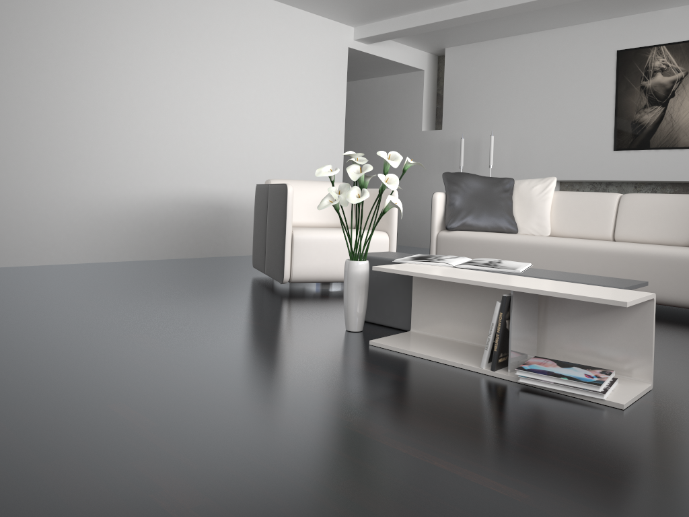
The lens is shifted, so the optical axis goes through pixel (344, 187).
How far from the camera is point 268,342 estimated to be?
2343mm

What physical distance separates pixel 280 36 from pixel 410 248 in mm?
3011

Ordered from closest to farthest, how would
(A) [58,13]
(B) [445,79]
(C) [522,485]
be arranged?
(C) [522,485] < (A) [58,13] < (B) [445,79]

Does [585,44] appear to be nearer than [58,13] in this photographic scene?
No

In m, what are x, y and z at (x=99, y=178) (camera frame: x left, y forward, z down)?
(1.91, 4.63, -0.07)

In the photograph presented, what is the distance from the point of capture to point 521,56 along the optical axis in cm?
664

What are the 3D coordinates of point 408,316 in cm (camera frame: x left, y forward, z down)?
(-29, 265, 58)

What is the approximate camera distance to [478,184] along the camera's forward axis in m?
4.47

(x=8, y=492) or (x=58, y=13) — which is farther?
(x=58, y=13)

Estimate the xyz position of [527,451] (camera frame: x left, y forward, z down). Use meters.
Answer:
(-0.44, 1.41, 0.63)

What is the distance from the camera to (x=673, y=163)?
5506mm

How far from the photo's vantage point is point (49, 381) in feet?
5.82

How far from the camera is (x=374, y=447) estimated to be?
1395mm

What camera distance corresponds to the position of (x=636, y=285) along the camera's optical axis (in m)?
2.16

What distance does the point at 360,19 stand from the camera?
6.32 meters

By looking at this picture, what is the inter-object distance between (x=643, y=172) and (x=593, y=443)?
15.9ft

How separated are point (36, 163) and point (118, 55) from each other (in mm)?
1065

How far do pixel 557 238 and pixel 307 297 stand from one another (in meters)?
1.65

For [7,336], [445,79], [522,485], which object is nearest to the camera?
[522,485]

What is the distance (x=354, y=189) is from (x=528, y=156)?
4613mm

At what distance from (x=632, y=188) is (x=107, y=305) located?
5153 mm

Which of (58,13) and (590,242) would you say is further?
(58,13)

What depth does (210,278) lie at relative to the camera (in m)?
4.04
